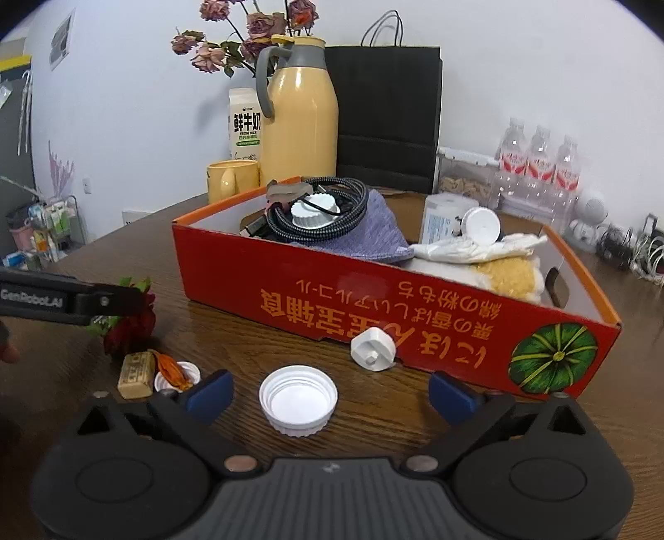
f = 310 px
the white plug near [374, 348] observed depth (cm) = 18.4
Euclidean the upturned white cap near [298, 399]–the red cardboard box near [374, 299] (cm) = 7.0
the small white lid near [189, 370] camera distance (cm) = 16.9
